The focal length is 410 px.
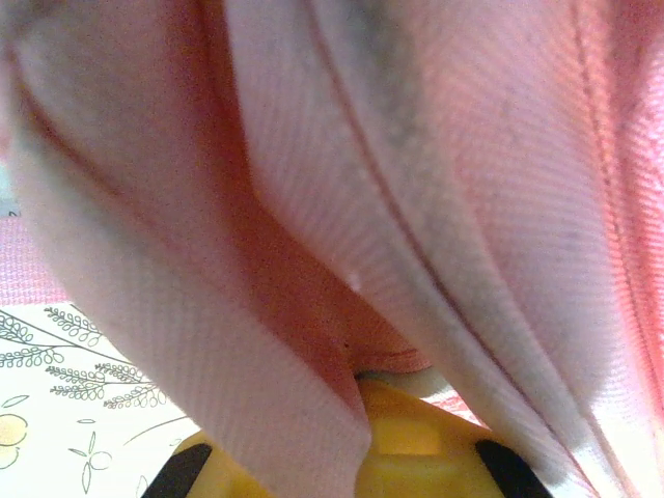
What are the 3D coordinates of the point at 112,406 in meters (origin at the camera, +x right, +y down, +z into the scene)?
(-0.075, 0.053, 0.135)

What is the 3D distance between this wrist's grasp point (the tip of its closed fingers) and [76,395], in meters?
0.095

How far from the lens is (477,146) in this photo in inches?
3.35

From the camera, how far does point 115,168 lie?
0.079 m

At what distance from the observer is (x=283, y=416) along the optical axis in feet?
0.249

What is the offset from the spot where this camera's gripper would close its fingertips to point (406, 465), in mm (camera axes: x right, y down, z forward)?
(9, -2, -34)

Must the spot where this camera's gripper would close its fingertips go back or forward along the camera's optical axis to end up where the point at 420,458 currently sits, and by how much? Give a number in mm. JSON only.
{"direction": "back", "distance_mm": 33}

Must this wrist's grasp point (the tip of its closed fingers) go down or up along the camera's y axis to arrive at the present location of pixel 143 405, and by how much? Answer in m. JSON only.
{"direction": "down", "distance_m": 0.020}

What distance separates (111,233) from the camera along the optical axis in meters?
0.076

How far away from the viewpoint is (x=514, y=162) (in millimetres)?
88

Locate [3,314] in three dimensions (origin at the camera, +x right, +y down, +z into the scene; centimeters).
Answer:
(-10.1, 2.0, 12.1)

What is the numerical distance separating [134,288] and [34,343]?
7.9 cm

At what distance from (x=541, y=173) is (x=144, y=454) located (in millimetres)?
153

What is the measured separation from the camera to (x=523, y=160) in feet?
0.293

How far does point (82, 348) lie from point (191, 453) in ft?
0.301

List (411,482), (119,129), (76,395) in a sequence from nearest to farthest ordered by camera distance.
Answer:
(411,482) → (119,129) → (76,395)

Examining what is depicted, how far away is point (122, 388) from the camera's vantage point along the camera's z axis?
5.36 inches

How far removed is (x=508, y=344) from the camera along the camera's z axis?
8.5 centimetres

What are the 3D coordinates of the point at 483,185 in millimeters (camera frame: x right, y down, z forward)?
(32, -14, 86)

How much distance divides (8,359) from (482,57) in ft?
0.514

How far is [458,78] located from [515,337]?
5.6 cm

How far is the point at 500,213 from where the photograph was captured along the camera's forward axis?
0.287ft

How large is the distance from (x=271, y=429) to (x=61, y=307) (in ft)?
0.302

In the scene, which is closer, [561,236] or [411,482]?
[411,482]

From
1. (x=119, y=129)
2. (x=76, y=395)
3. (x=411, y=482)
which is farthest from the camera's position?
(x=76, y=395)

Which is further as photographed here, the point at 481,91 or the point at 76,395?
the point at 76,395

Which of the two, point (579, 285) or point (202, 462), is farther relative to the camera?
point (579, 285)
